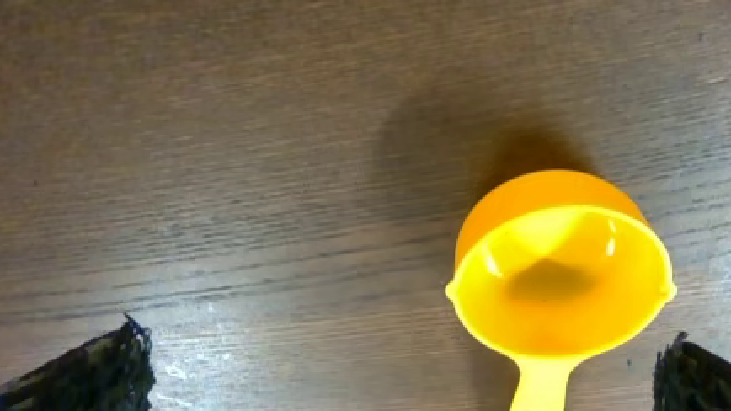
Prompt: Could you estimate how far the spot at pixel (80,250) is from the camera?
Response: 0.220 m

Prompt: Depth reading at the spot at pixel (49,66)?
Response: 0.188 m

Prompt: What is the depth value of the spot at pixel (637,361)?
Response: 0.213 m

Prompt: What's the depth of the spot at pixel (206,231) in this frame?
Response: 0.209 m

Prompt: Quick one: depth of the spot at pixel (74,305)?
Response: 0.233 m

